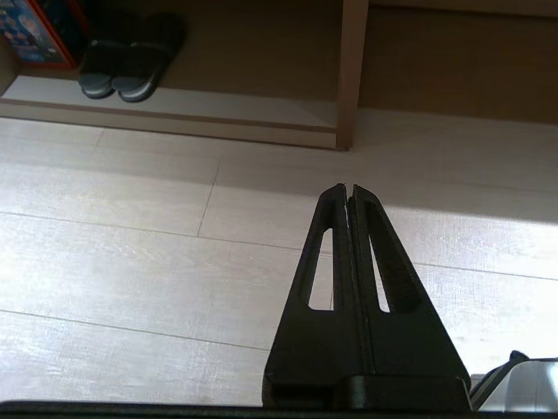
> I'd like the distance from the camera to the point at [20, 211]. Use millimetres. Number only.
871
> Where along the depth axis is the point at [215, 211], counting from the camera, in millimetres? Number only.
823
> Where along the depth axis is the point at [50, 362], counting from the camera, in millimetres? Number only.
712
